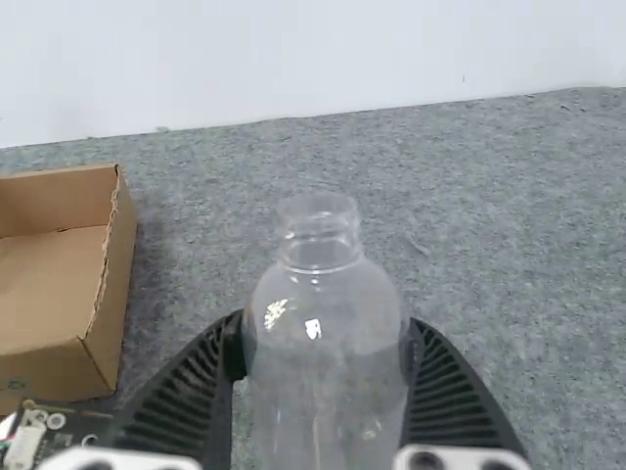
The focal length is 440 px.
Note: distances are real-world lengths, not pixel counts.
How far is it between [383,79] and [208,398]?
406mm

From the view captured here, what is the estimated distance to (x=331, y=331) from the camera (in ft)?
0.366

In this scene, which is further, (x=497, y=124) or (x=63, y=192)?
(x=497, y=124)

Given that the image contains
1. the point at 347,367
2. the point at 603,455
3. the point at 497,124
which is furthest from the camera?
the point at 497,124

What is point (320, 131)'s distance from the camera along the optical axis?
42.4 cm

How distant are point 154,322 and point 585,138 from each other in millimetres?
404

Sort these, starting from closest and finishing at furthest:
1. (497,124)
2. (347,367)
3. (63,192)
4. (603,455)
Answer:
(347,367) → (603,455) → (63,192) → (497,124)

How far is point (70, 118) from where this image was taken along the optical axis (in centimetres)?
41.5

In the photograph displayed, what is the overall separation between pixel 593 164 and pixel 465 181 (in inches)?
4.69

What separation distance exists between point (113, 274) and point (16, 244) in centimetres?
12.4

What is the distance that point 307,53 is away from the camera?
414mm

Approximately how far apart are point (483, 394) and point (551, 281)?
0.764ft

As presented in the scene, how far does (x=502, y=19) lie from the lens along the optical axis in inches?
16.82

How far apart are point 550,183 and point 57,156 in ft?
1.415

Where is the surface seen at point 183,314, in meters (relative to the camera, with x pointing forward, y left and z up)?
(0.273, 0.086, -0.049)

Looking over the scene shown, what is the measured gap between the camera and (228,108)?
0.432 meters

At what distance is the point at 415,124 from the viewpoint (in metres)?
0.433

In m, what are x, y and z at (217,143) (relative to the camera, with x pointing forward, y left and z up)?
(0.408, 0.097, 0.085)

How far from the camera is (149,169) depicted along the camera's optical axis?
0.379m

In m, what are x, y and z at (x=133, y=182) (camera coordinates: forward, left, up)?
(0.366, 0.156, 0.044)

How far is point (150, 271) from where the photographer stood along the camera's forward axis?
296mm

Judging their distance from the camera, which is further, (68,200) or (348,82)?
(348,82)

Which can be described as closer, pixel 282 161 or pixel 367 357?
pixel 367 357
